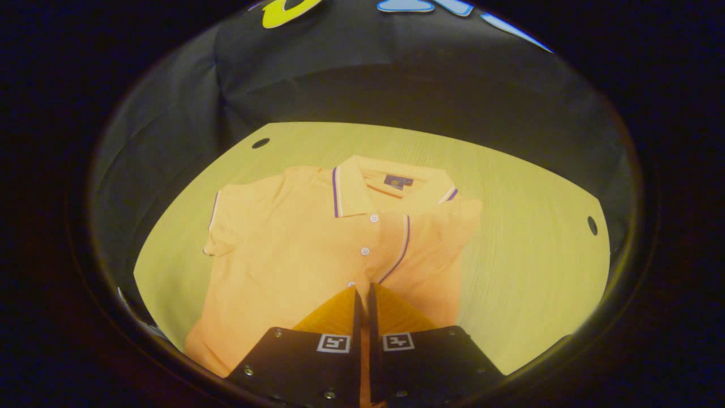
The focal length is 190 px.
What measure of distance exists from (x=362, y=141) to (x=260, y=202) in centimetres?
23.8

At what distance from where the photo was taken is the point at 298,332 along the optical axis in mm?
64

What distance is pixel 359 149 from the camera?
327 millimetres

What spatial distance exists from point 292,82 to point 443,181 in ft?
1.593

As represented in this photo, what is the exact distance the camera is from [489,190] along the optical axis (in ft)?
0.762

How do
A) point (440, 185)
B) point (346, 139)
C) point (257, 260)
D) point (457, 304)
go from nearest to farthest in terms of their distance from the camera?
point (457, 304) < point (257, 260) < point (440, 185) < point (346, 139)

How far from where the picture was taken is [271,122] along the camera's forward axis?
1.728ft

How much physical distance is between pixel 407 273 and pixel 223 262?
0.728 ft

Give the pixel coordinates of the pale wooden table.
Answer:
[527, 266]

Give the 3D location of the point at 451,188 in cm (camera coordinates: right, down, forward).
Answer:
(12.5, -3.2, 23.4)

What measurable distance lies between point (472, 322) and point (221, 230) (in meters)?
0.333

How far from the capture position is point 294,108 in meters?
0.439

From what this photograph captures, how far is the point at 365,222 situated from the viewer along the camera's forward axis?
0.206m

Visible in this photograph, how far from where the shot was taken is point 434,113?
0.315 metres

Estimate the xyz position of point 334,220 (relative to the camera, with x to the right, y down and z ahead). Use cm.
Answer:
(-3.4, 1.6, 21.0)

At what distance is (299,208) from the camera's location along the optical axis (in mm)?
224

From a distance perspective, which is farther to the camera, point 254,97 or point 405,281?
point 254,97

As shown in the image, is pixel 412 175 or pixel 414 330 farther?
pixel 412 175
